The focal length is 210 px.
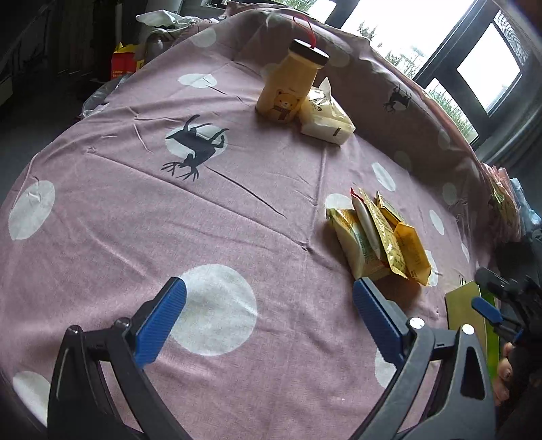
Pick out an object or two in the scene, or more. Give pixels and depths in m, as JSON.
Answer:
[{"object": "bear label", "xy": [284, 104], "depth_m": 0.283}, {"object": "pink polka-dot cloth", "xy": [236, 210], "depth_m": 0.190}, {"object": "pale cream packet", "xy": [325, 118], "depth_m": 0.293}]

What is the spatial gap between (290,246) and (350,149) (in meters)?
0.257

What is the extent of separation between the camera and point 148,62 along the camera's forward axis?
10.42 inches

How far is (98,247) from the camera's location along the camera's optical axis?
4.55 inches

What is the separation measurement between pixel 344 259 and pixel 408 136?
0.465 m

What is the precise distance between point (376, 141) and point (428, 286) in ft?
1.221

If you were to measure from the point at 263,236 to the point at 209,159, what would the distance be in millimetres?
100

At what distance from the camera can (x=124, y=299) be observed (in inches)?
4.26

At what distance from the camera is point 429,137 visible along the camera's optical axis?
0.434 meters

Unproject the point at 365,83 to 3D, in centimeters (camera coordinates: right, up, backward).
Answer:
(23.2, 34.6, -39.7)

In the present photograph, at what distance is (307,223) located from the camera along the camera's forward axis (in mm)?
218

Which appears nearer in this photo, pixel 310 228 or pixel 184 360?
pixel 184 360

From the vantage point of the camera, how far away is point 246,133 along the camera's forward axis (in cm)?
25.6

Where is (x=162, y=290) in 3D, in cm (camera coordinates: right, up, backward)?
(-5.7, -3.6, -9.3)

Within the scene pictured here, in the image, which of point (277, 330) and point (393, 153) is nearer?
point (277, 330)

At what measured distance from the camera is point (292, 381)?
124mm

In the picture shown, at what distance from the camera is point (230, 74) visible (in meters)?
0.334

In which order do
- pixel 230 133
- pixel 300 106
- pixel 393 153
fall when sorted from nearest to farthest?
pixel 230 133 → pixel 300 106 → pixel 393 153
